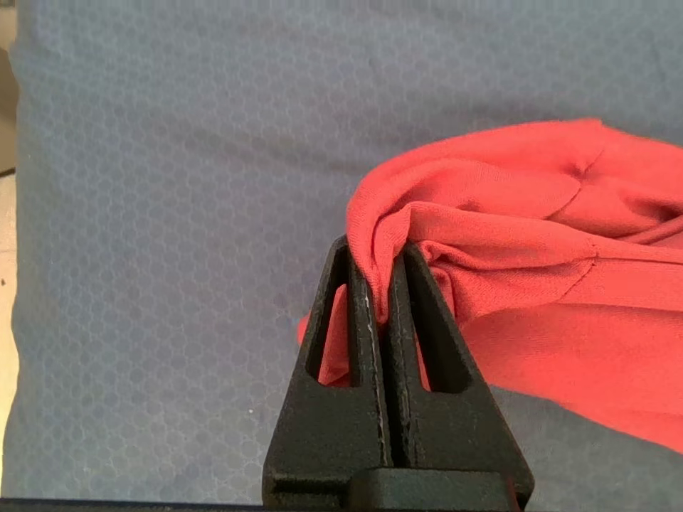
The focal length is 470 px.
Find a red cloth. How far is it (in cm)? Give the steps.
Position in the image: (602, 239)
Edges: (549, 398), (650, 140)
Span in the image = sqrt((650 - 549)^2 + (398 - 140)^2) = 277 px
Actual span: about 9.6 cm
Distance = focal length * actual span / span in the image = 470 * 9.6 / 277 = 16.3 cm
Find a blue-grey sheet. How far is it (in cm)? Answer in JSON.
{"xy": [215, 111], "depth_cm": 22.4}
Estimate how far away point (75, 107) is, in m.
0.24
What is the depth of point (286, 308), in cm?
20.2
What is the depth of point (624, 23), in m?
0.21
